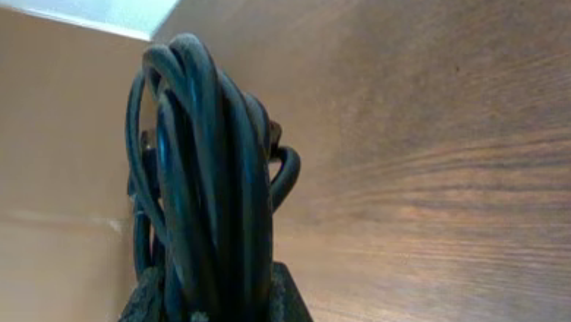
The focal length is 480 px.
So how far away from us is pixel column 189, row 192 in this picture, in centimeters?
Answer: 8.5
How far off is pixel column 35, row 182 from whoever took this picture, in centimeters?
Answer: 87.3
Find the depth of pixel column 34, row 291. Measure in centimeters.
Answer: 85.2
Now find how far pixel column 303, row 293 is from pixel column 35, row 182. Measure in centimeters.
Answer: 69.8
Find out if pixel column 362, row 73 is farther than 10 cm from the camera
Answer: Yes.
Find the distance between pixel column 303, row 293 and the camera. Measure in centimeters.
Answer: 38.7
